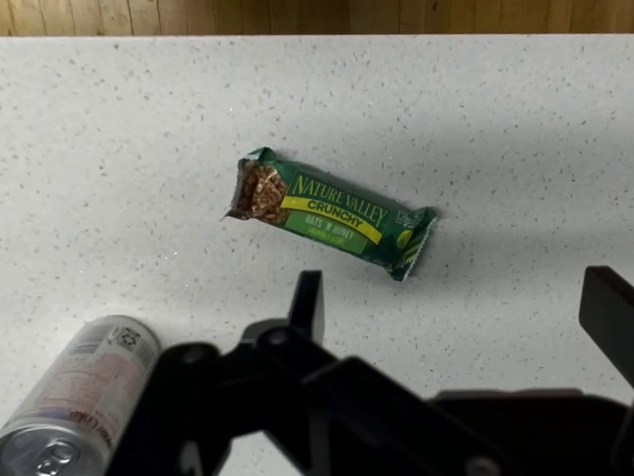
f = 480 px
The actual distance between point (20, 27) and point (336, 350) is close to 59.5 cm.
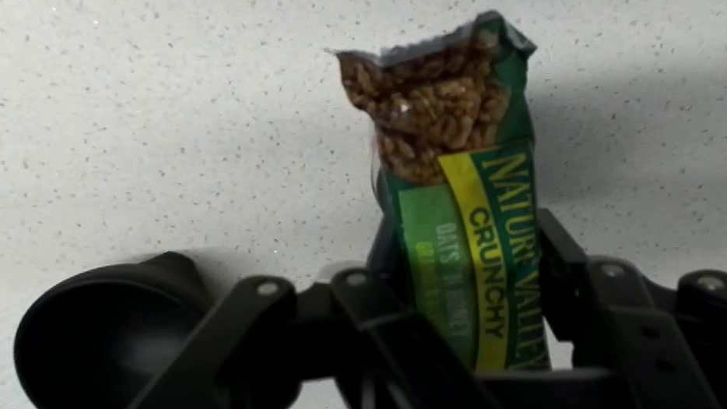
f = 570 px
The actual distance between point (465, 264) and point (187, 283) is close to 23.0 cm.
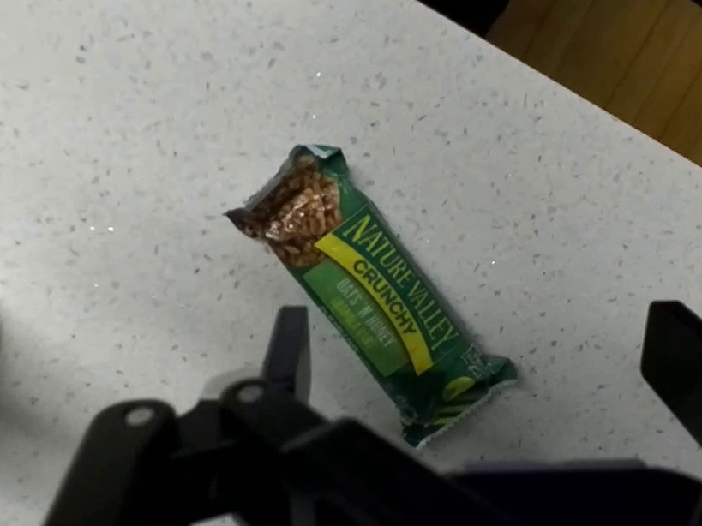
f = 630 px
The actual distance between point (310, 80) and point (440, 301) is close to 9.9 cm.
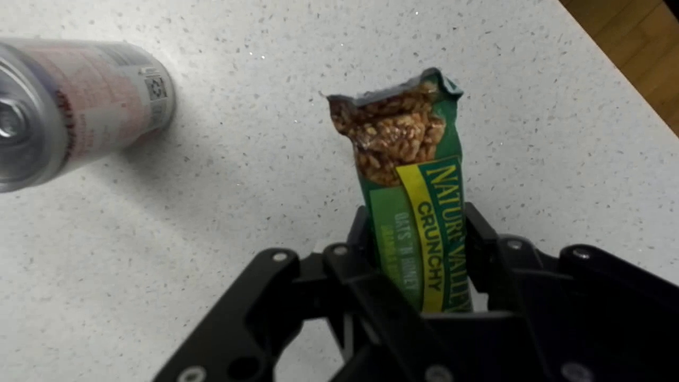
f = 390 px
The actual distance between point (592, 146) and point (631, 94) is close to 3.6 cm.
